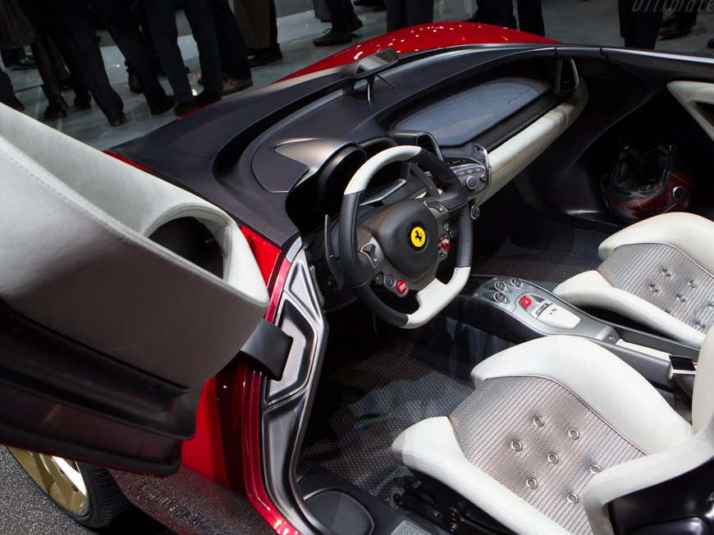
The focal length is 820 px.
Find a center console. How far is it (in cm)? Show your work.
Position in the image: (563, 317)
Opposite edges: (462, 292), (696, 358)
Size in the image = sqrt((696 - 462)^2 + (358 - 292)^2) = 243 px
Physical size ≈ 69.7 cm
Depth = focal length * physical size / size in the image = 820 * 69.7 / 243 = 235.2 cm
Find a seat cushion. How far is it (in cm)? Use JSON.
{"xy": [670, 283], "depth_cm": 239.1}
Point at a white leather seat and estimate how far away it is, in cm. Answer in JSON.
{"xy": [688, 271], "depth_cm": 240.9}
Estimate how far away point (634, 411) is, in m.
1.895
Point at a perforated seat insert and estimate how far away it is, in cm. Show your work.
Position in the image: (538, 444)
Opposite edges: (466, 399), (591, 477)
Size in the image = sqrt((591 - 466)^2 + (477 - 399)^2) = 147 px
Physical size ≈ 34.9 cm
Depth = focal length * physical size / size in the image = 820 * 34.9 / 147 = 194.7 cm
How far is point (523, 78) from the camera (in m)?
2.652
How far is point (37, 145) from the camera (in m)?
1.455
